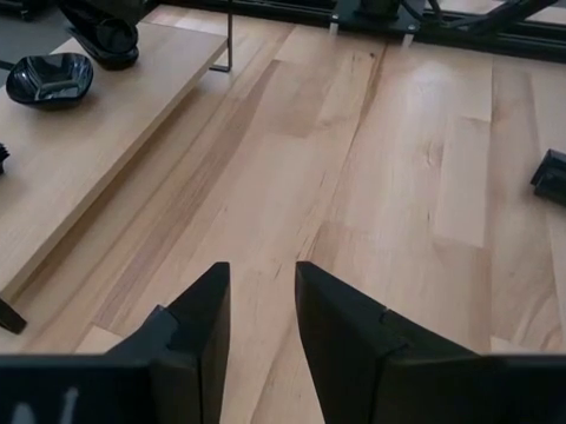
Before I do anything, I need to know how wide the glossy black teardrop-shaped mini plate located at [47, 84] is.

Around 8.5cm, I'd say.

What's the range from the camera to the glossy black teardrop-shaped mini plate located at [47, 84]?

About 38.2cm from the camera.

